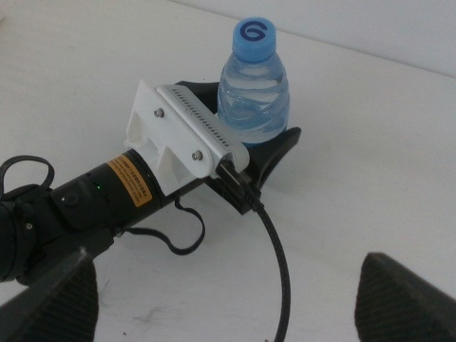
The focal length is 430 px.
jaw tip to the bottle distance ... 245 mm
